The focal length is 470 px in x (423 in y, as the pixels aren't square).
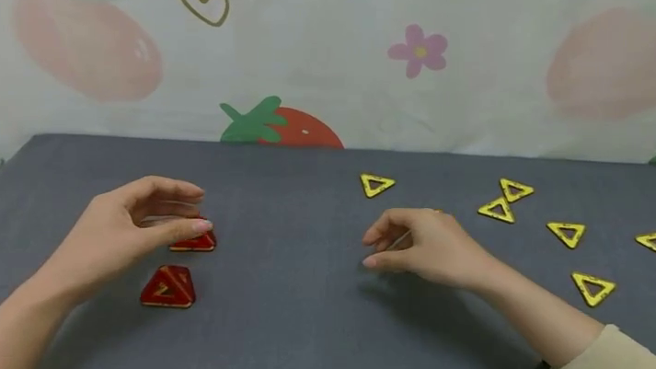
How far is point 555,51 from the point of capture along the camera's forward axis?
52.0 cm

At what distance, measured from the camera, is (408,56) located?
557 millimetres

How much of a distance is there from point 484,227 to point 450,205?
0.053 meters

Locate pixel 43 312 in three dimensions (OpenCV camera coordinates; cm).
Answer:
(-18.9, 9.6, 35.1)

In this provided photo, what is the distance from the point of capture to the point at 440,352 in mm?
435

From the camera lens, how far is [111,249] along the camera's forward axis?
1.245 ft

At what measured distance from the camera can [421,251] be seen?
40.2cm

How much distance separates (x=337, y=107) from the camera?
2.035ft

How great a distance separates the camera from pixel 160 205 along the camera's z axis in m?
0.458

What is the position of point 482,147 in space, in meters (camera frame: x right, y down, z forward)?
(0.218, -0.058, 0.641)

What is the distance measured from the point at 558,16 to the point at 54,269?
533mm

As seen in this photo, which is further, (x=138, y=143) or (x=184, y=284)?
(x=138, y=143)

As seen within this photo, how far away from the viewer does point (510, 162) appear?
63.6cm

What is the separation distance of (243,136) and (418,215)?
328 mm

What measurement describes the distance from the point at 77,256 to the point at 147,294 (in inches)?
5.12

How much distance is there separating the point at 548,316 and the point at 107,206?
1.166ft

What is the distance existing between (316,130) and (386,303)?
28.6 centimetres

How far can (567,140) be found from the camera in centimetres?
61.1

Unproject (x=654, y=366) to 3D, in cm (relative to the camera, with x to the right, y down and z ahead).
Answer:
(22.2, 13.8, 29.2)
